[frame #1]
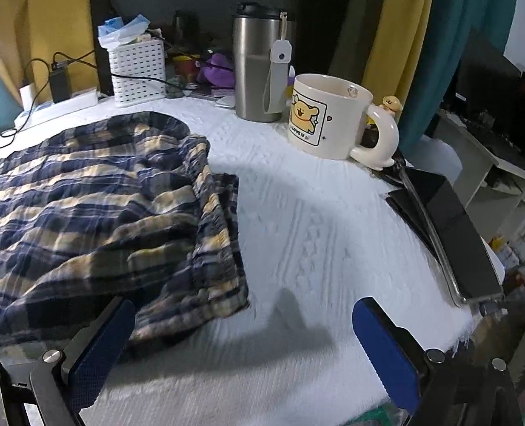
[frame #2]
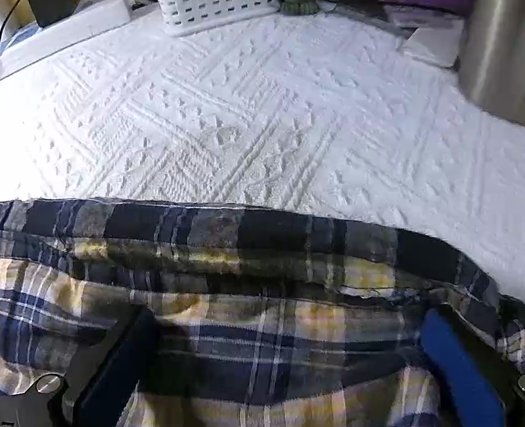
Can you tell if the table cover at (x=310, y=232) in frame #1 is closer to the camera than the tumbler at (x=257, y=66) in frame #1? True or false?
True

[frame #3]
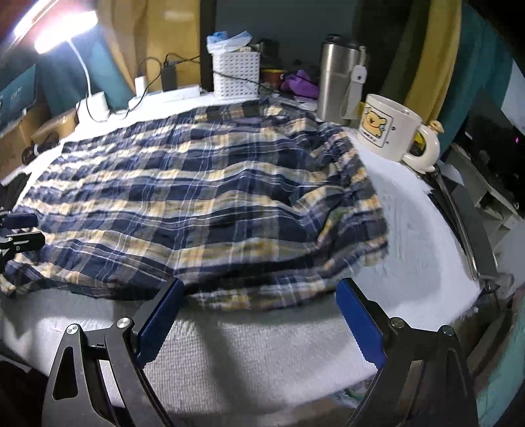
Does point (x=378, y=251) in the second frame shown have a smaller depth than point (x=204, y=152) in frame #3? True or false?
True

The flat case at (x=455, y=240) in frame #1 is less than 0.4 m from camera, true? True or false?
True

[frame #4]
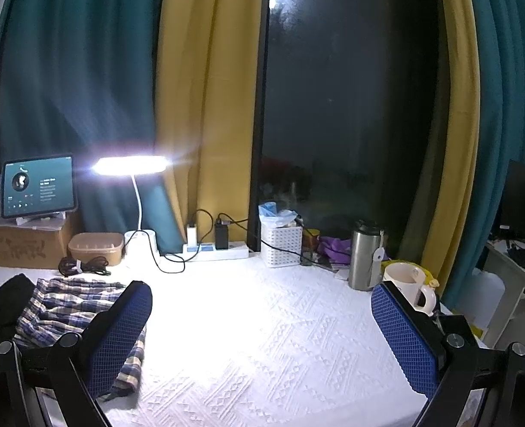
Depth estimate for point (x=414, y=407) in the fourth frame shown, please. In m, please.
About 0.271 m

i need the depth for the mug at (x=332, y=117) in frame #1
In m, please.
About 0.265 m

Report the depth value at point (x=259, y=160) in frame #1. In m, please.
About 0.282 m

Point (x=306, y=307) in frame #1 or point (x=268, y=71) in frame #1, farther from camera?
Point (x=268, y=71) in frame #1

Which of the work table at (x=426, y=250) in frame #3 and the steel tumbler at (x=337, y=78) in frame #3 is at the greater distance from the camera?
The steel tumbler

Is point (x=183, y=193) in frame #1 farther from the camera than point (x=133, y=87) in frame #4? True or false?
False

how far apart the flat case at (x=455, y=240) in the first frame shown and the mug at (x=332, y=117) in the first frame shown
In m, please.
About 0.180 m

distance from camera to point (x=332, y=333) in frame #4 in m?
About 0.458 m

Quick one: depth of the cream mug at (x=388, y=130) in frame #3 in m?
About 0.224 m

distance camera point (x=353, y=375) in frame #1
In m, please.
About 0.130 m

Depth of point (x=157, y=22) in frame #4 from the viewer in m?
About 0.484 m

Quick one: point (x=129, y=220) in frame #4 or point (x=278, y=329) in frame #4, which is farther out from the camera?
Point (x=129, y=220) in frame #4

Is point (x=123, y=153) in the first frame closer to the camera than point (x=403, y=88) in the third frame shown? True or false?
True

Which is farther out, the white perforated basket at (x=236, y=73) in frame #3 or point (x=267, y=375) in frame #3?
The white perforated basket at (x=236, y=73) in frame #3

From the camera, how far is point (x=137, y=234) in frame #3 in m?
About 0.136 m

